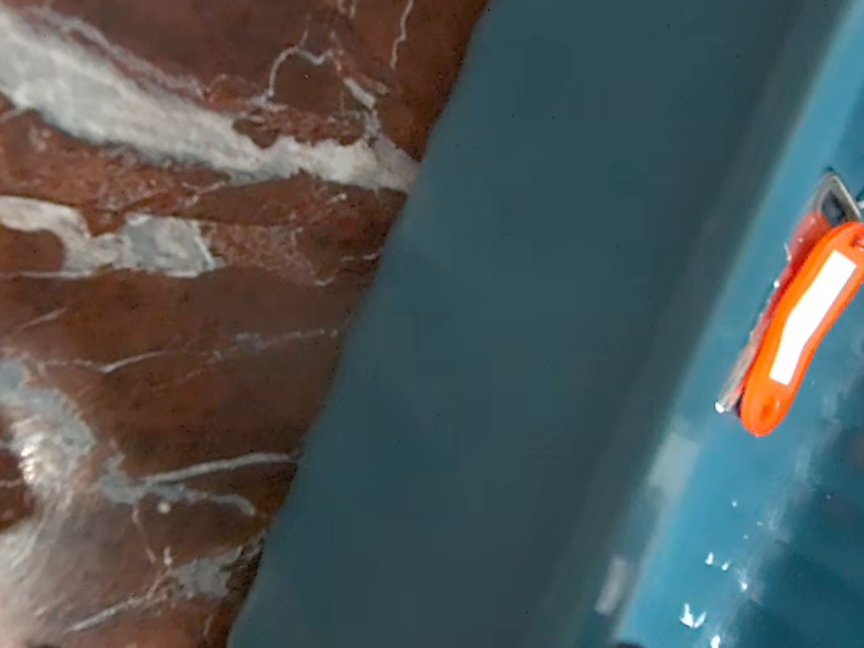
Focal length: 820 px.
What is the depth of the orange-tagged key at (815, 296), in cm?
17.0
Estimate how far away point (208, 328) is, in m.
0.118
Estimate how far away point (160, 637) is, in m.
0.128
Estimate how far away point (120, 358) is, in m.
0.113
